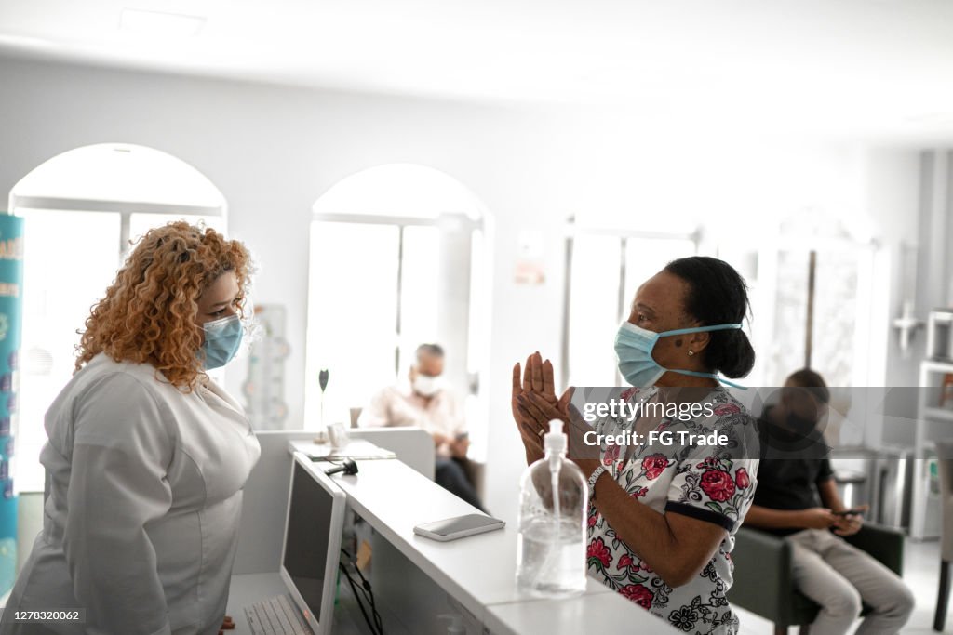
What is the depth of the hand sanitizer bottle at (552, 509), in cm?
127.2
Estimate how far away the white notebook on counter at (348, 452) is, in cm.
238.7
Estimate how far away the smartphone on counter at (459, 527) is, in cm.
154.3
